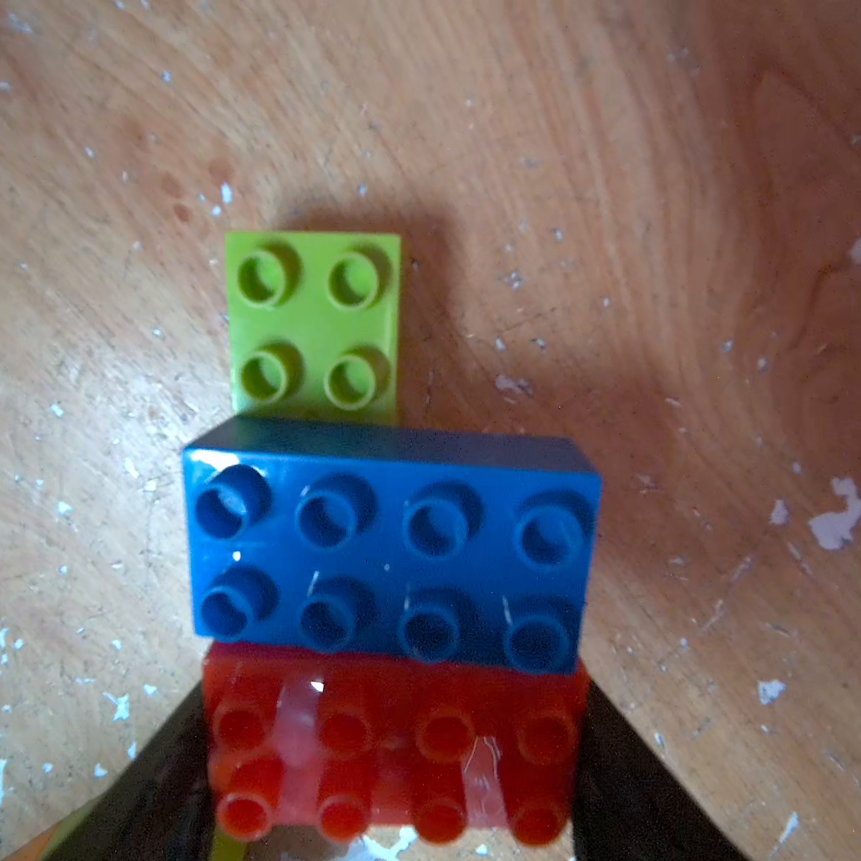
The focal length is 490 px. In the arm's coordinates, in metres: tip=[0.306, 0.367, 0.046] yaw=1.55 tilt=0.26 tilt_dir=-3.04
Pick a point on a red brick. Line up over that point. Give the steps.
Red brick: pixel (392, 752)
Going straight down, the gripper lands at: (399, 704)
Offset right in the image: about -0.001 m
Offset up in the image: about 0.004 m
Image right, in the arm's axes = (cos(yaw), sin(yaw)) = (cos(1.55), sin(1.55)) = (0.021, 1.000)
Image up, in the arm's axes = (-sin(yaw), cos(yaw)) = (-1.000, 0.021)
Move = offset right * image right + offset up * image up = -0.001 * (0.021, 1.000) + 0.004 * (-1.000, 0.021) = (-0.004, -0.001) m
Goal = tip + move = (0.306, 0.367) + (-0.004, -0.001) = (0.302, 0.366) m
Length of the move = sqrt((-0.004)^2 + (-0.001)^2) = 0.004 m
Lined up to begin with (within 0.02 m)? 0.004 < 0.02, so yes
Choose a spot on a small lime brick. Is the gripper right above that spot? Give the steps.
Small lime brick: pixel (313, 323)
Going straight down, the gripper lands at: (399, 704)
Offset right in the image: about -0.016 m
Offset up in the image: about 0.068 m
Image right, in the arm's axes = (cos(yaw), sin(yaw)) = (cos(1.55), sin(1.55)) = (0.021, 1.000)
Image up, in the arm's axes = (-sin(yaw), cos(yaw)) = (-1.000, 0.021)
Move = offset right * image right + offset up * image up = -0.016 * (0.021, 1.000) + 0.068 * (-1.000, 0.021) = (-0.068, -0.015) m
Goal = tip + move = (0.306, 0.367) + (-0.068, -0.015) = (0.238, 0.352) m
Length of the move = sqrt((-0.068)^2 + (-0.015)^2) = 0.070 m
Lined up (within 0.02 m)? 0.070 >= 0.02, so no
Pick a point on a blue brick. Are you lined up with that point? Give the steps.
Blue brick: pixel (392, 543)
Going straight down, the gripper lands at: (399, 704)
Offset right in the image: about -0.002 m
Offset up in the image: about 0.037 m
Image right, in the arm's axes = (cos(yaw), sin(yaw)) = (cos(1.55), sin(1.55)) = (0.021, 1.000)
Image up, in the arm's axes = (-sin(yaw), cos(yaw)) = (-1.000, 0.021)
Move = offset right * image right + offset up * image up = -0.002 * (0.021, 1.000) + 0.037 * (-1.000, 0.021) = (-0.037, -0.001) m
Goal = tip + move = (0.306, 0.367) + (-0.037, -0.001) = (0.269, 0.366) m
Length of the move = sqrt((-0.037)^2 + (-0.001)^2) = 0.037 m
Lined up (within 0.02 m)? 0.037 >= 0.02, so no
